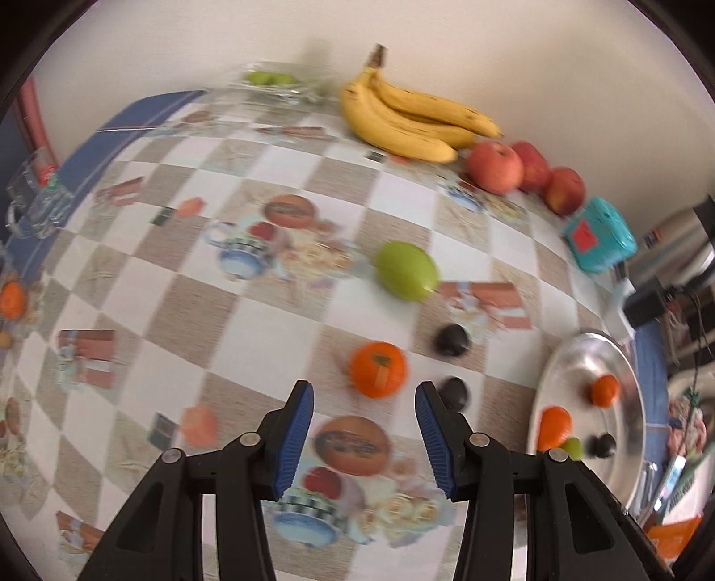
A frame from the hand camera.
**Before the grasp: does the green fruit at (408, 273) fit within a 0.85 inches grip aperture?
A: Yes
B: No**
B

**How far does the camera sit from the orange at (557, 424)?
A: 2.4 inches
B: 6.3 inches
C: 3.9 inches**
B

